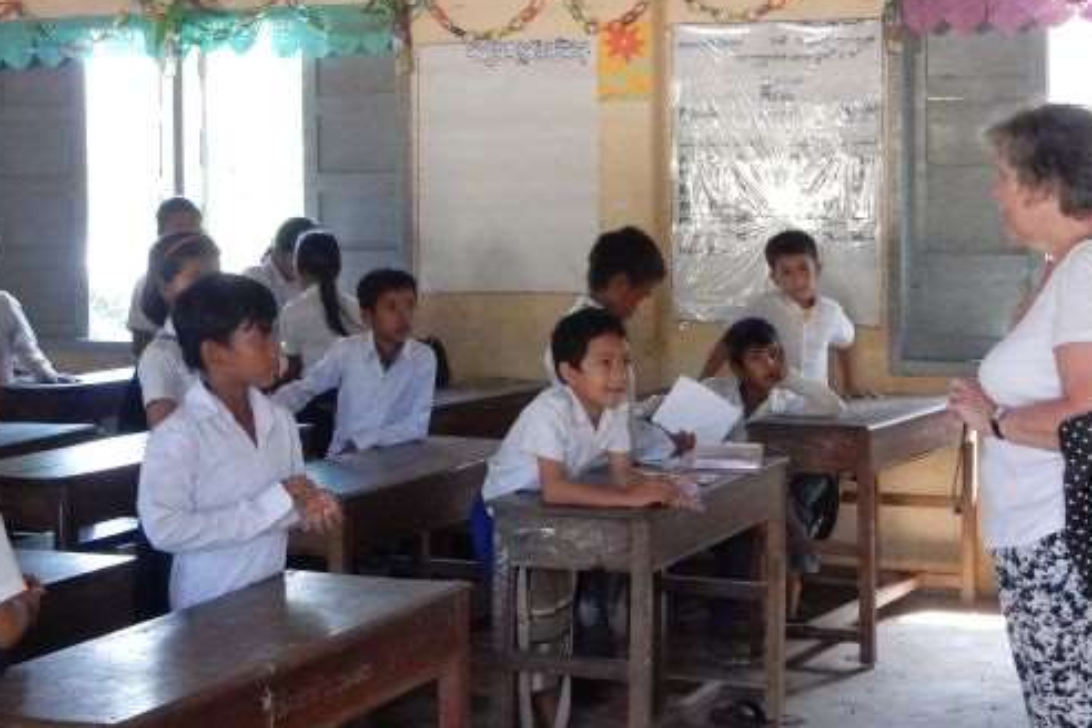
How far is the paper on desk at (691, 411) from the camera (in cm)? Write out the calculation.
Opposite edges: (665, 394), (730, 435)
Real size: about 20.3 cm
Apparent size = sqrt((730 - 665)^2 + (435 - 394)^2) = 77 px
Focal length: about 1940 px
Depth = focal length * real size / apparent size = 1940 * 20.3 / 77 = 511.5 cm
